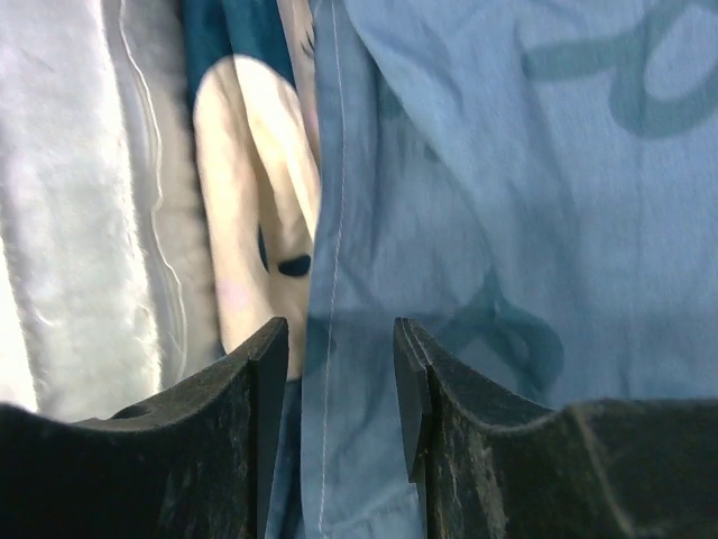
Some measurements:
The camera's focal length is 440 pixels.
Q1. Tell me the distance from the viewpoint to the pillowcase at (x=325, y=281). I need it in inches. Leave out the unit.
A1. 5.8

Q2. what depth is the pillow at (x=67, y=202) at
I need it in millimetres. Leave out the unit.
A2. 122

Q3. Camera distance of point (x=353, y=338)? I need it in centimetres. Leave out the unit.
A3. 15.3

